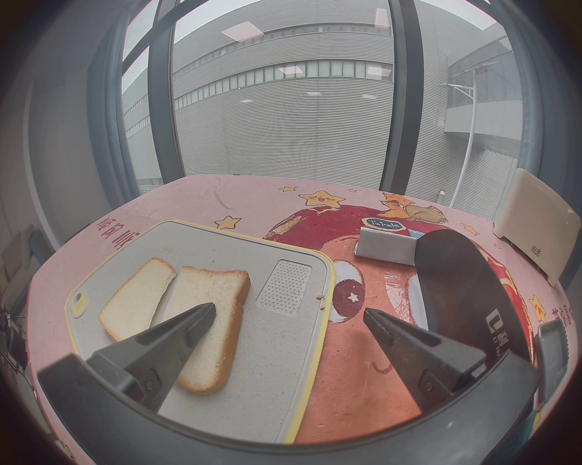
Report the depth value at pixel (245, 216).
22.2 centimeters.

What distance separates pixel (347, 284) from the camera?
12.3 centimeters.

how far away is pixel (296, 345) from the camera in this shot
8.2 centimeters.

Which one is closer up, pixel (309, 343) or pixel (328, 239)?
Pixel (309, 343).

